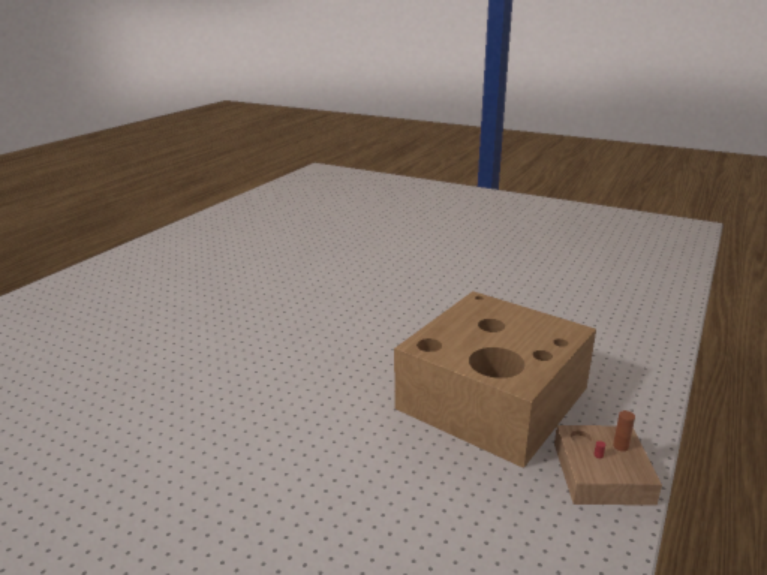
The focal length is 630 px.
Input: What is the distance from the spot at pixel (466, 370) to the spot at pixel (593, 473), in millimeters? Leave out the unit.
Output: 131
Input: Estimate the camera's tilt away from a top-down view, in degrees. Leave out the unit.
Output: 63
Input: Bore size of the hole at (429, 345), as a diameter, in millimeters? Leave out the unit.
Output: 24
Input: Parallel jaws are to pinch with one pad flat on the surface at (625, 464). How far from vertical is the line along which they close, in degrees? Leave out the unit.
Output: 0
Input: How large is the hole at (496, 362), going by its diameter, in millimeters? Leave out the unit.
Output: 50
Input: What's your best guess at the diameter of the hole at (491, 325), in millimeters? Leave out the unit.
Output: 27
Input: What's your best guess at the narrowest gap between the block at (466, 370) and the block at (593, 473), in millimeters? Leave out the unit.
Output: 8
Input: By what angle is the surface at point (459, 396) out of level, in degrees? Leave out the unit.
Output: 90
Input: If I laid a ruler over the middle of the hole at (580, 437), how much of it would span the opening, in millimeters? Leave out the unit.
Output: 18
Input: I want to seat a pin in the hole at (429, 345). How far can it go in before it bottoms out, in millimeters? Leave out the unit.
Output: 13
